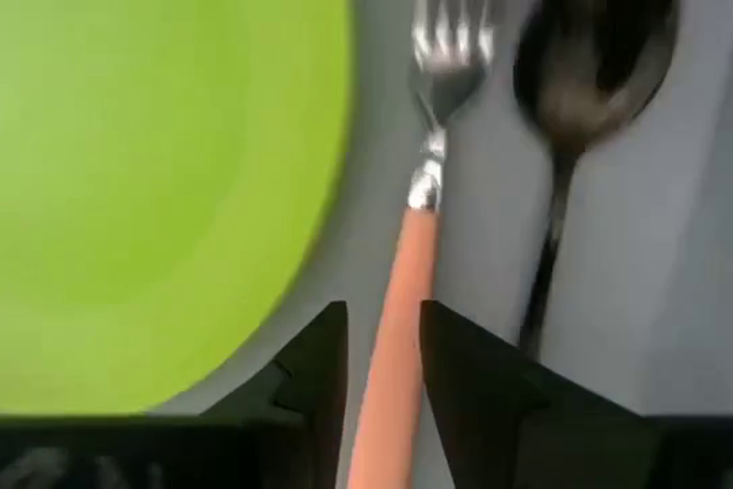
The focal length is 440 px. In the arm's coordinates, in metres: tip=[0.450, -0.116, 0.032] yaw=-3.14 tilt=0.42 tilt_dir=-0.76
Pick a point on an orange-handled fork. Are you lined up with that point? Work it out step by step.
Orange-handled fork: at (435, 82)
Spot straight below the gripper: (396, 308)
Error right in the picture ≈ 0.007 m
Error up in the picture ≈ 0.065 m
Picture right, in the arm's axes = (cos(yaw), sin(yaw)) = (cos(-3.14), sin(-3.14)) = (-1.000, -0.002)
Picture up, in the arm's axes = (-sin(yaw), cos(yaw)) = (0.002, -1.000)
Move = error right × picture right + error up × picture up = 0.007 × (-1.000, -0.002) + 0.065 × (0.002, -1.000) = (-0.007, -0.065) m
Goal = tip + move = (0.450, -0.116) + (-0.007, -0.065) = (0.443, -0.181) m
Distance to move = √((-0.007)² + (-0.065)²) = 0.065 m
Lined up (within 0.02 m)? 0.065 ≥ 0.02, so no
